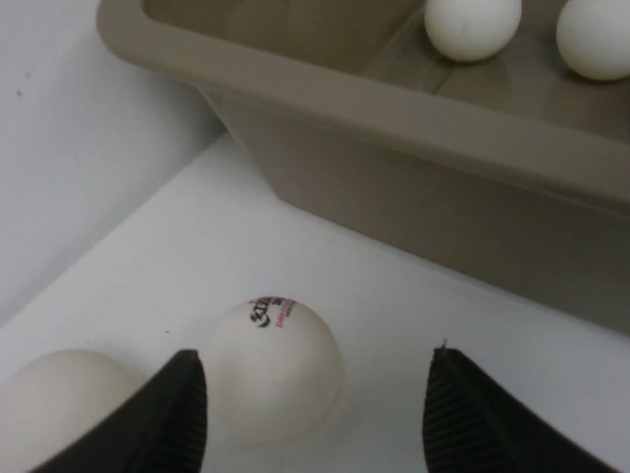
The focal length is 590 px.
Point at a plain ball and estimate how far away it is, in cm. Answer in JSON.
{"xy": [470, 25], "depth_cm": 23.3}
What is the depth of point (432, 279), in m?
0.196
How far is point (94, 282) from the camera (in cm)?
21.9
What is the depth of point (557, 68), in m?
0.245
